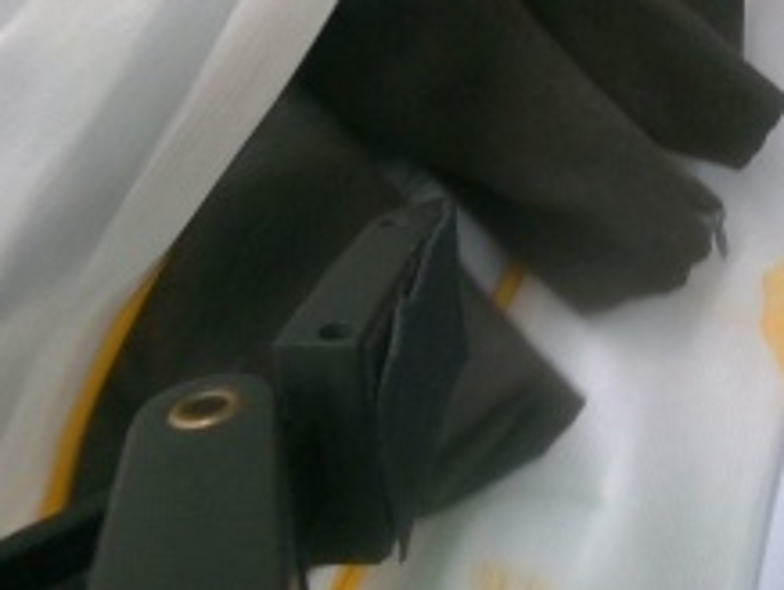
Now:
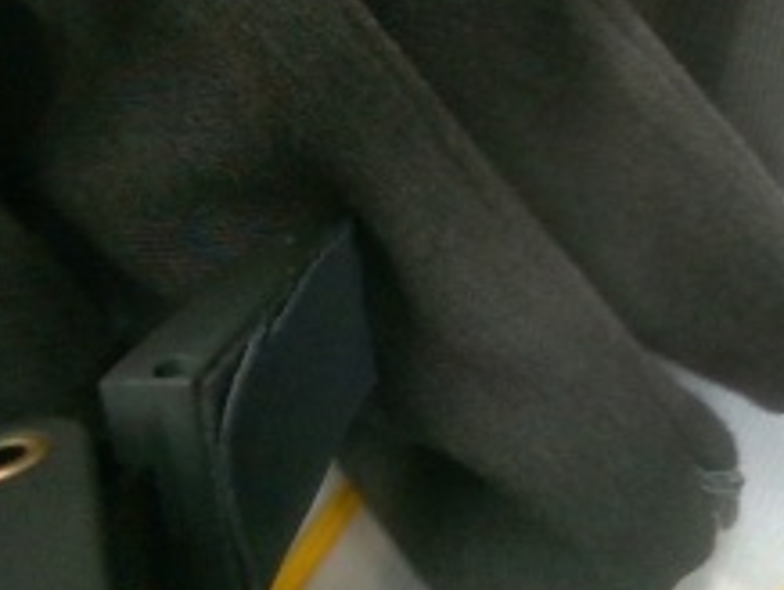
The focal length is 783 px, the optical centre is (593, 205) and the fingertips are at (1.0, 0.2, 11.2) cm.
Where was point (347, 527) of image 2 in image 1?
[513, 283]
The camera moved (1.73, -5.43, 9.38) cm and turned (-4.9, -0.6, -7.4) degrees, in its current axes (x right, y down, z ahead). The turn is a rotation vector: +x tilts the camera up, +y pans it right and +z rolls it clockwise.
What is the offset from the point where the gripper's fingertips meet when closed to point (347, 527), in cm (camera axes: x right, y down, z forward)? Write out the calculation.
Match in image 1: (513, 283)
Lens distortion: small
With the camera's turn undone = (513, 283) rotated by (4.9, 0.6, 7.4) degrees = (517, 206)
Parallax in y = 206 - 527 = -321 px
Pixels from centre = 206 - 205 = 1 px
Depth = (focal length · move down - pixels from centre · move ahead) / parallax = (783 · (-5.43) - 1 · 9.38) / (-321) = (-4251.69 - 9.38) / (-321) = -4261.07 / (-321) = 13.3 cm
Right of the camera = (x - centre x) · depth / focal length = (347 - 593) · 13.3 / 783 = -4.2 cm
Down from the camera = (y - centre y) · depth / focal length = (527 - 205) · 13.3 / 783 = 5.5 cm
From the fingertips = (right, down, depth) - fingertips = (-4.2, 5.5, 13.3) - (1.0, 0.2, 11.2) = (-5.2, 5.3, 2.1) cm
Between the fingers? no
